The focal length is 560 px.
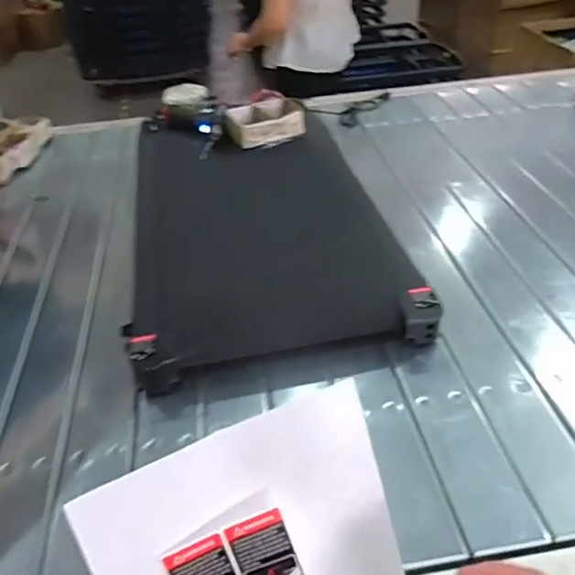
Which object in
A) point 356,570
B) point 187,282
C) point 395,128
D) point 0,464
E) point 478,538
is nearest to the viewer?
point 356,570

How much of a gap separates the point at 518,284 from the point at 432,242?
0.220 meters

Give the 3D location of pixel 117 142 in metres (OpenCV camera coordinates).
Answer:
(-0.529, -0.452, 1.758)

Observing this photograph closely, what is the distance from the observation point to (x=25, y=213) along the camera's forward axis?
1.463 meters

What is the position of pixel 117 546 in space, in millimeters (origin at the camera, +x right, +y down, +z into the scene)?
(-93, 141, 309)

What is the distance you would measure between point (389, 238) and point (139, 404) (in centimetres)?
57.2

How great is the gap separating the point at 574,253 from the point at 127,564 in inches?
44.29

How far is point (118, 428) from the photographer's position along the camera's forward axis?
84.2 centimetres

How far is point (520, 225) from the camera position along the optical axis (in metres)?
1.296

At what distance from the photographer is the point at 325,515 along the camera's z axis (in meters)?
0.351

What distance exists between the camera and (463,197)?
141.1 cm

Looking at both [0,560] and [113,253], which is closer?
[0,560]

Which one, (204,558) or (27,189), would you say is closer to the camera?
(204,558)

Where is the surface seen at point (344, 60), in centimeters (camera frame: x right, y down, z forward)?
(23.7, -93.7, 233.6)

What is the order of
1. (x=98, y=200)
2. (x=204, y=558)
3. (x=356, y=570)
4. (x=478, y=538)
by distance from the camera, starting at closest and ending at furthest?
(x=204, y=558) → (x=356, y=570) → (x=478, y=538) → (x=98, y=200)

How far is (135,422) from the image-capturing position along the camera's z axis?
851 mm

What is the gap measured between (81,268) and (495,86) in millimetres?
1660

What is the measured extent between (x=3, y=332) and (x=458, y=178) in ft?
3.733

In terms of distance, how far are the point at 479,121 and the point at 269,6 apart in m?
0.968

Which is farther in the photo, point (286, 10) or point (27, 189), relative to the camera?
point (286, 10)

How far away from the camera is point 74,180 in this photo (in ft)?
5.272

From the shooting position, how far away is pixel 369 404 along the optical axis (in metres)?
0.841

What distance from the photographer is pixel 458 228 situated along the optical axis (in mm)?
1313
